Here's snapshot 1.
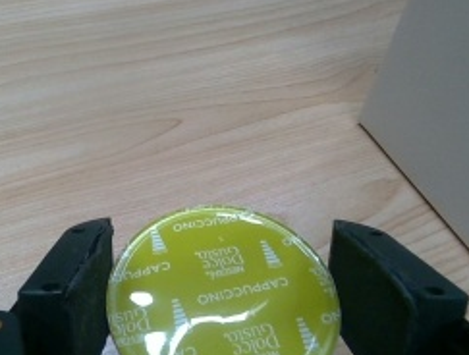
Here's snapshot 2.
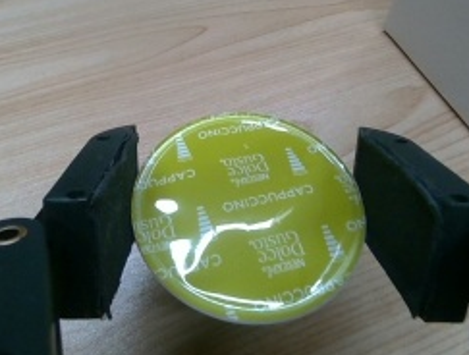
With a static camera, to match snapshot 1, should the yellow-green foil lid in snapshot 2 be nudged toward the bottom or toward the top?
toward the bottom

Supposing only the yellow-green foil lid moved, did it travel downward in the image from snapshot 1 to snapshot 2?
no

